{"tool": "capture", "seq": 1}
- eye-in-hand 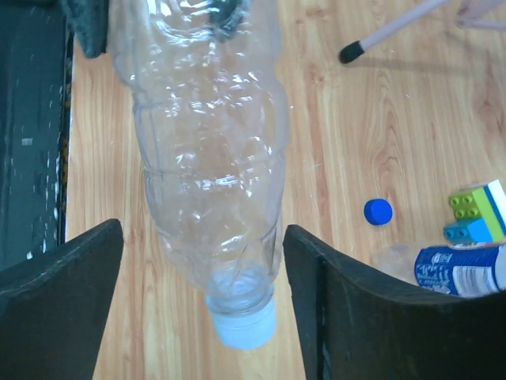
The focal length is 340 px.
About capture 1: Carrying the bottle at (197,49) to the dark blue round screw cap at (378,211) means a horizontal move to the right in the frame.
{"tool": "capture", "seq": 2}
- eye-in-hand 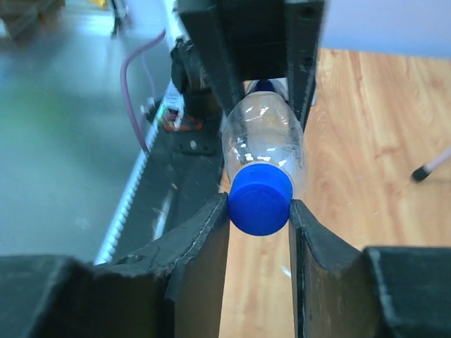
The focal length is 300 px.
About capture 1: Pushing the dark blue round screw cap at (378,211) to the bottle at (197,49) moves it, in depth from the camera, closer
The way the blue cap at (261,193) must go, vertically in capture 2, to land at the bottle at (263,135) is up.
